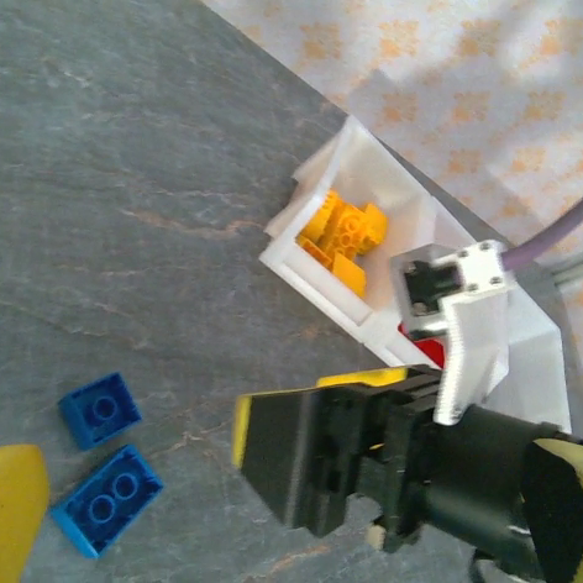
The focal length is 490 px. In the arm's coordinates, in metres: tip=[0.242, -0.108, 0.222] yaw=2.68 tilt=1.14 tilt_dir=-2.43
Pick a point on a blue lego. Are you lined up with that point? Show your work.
Blue lego: pixel (105, 503)
Where the gripper would land if it went straight down: (6, 533)
Gap right in the image ≈ 0.040 m
Gap up in the image ≈ 0.016 m
Image right, in the arm's axes = (cos(yaw), sin(yaw)) = (cos(2.68), sin(2.68)) = (-0.895, 0.445)
Image up, in the arm's axes = (-sin(yaw), cos(yaw)) = (-0.445, -0.895)
Move = gap right · image right + gap up · image up = 0.040 · (-0.895, 0.445) + 0.016 · (-0.445, -0.895) = (-0.043, 0.003) m
New position = tip + move = (0.242, -0.108) + (-0.043, 0.003) = (0.199, -0.105) m
Distance to move = √((-0.043)² + 0.003²) = 0.043 m
Lined up (within 0.02 m)? 0.043 ≥ 0.02, so no
